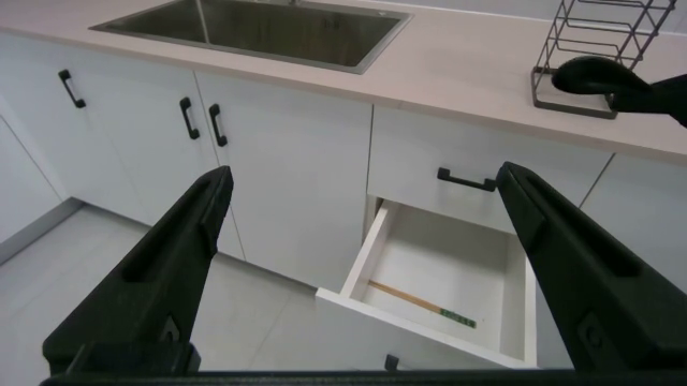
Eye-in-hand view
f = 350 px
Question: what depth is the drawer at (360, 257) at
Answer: Its depth is about 66.7cm.

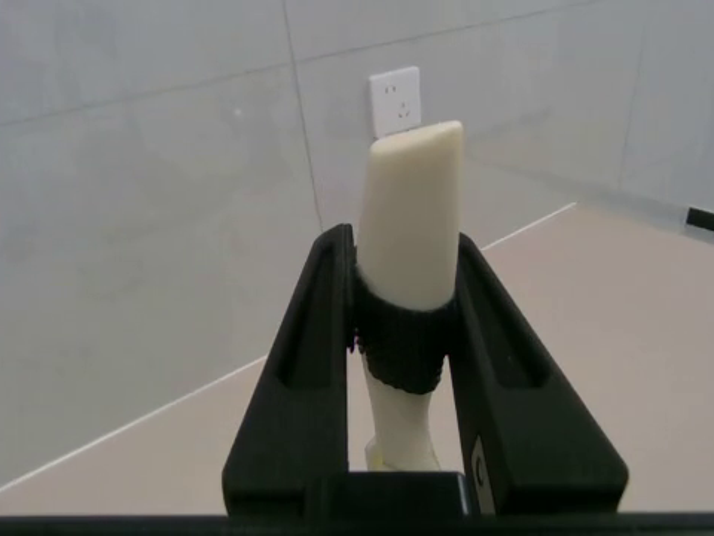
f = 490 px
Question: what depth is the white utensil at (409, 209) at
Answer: Its depth is about 8.0cm.

